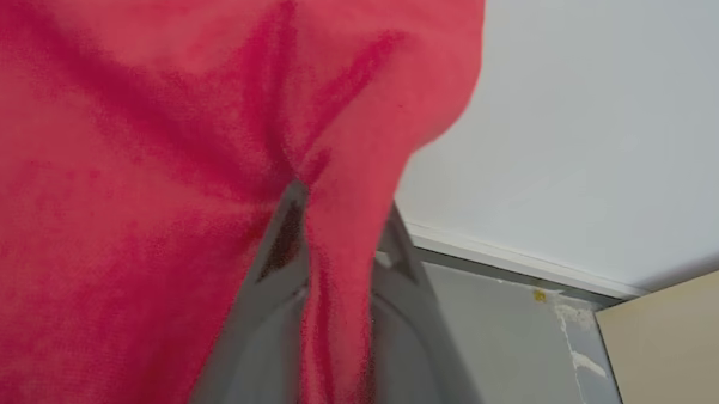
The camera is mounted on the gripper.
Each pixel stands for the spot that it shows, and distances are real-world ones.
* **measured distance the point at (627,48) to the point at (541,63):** 58 mm
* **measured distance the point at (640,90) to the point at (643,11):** 76 mm
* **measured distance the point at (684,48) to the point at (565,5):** 104 mm
